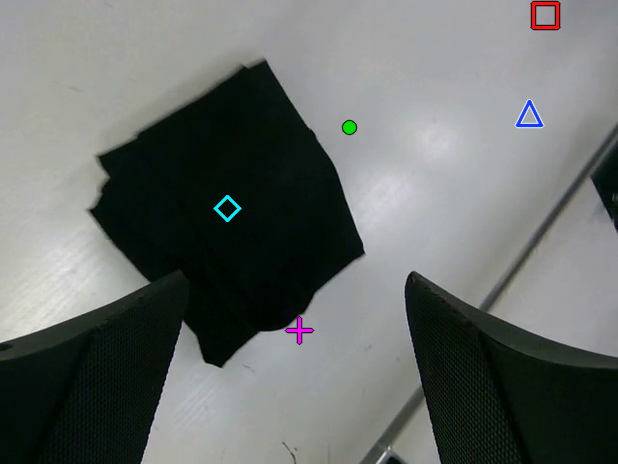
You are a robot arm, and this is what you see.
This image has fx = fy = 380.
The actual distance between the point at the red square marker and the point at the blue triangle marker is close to 0.11 m.
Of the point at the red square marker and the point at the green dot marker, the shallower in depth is the point at the green dot marker.
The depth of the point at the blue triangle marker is 0.43 m.
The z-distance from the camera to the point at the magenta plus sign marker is 0.34 m.
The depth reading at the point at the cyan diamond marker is 0.30 m.
